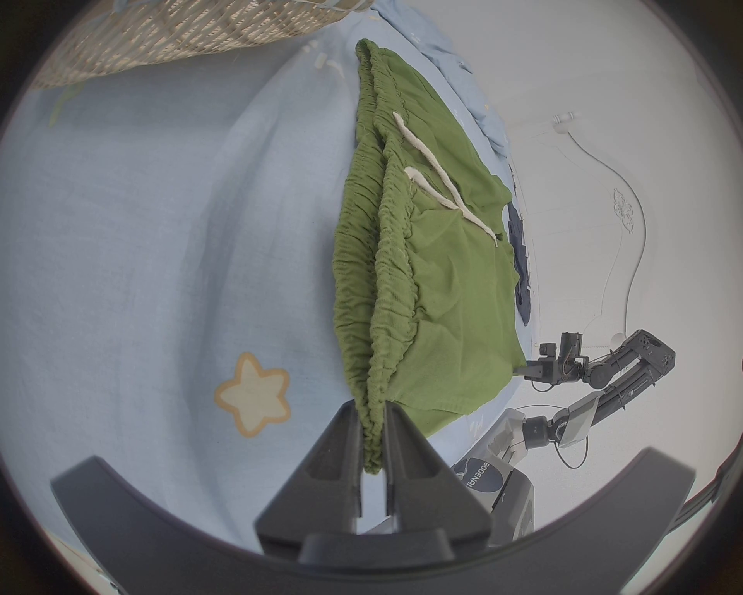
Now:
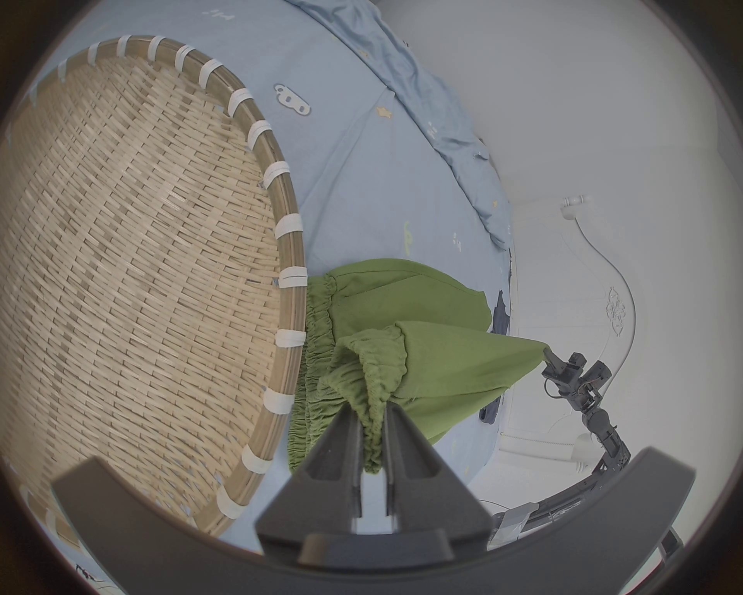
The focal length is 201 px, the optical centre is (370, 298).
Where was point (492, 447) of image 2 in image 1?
[529, 356]
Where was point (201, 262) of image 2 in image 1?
moved
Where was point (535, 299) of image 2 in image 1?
[543, 207]
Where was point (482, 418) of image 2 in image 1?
[519, 304]
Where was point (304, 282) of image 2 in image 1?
moved
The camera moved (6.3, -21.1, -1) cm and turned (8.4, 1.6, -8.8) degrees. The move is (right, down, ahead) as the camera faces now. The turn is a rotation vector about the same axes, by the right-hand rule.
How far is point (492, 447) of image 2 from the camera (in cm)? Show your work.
In image 1: (529, 356)
Lens distortion: too large to triangulate
Depth ≈ 66.6 cm
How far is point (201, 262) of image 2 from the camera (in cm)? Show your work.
In image 1: it moved, so can't triangulate
Depth ≈ 10.2 cm
